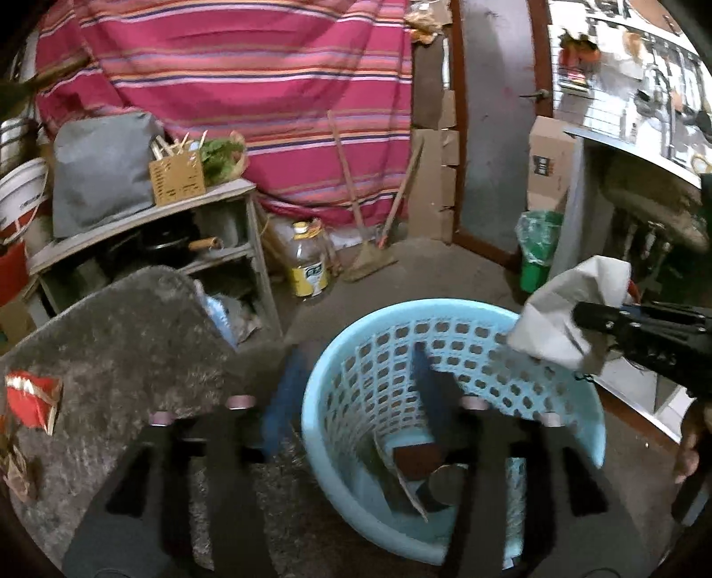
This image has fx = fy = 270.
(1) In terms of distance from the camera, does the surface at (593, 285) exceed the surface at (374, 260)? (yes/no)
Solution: No.
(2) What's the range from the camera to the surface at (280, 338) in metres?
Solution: The surface at (280, 338) appears at a camera distance of 0.987 metres.
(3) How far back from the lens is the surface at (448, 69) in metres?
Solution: From where the picture was taken, the surface at (448, 69) is about 1.169 metres away.
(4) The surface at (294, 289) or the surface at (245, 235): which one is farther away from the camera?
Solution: Comparing the surface at (294, 289) with the surface at (245, 235), the object at greater depth is the surface at (294, 289).
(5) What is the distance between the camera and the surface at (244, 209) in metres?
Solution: Relative to the camera, the surface at (244, 209) sits at a depth of 0.756 metres.
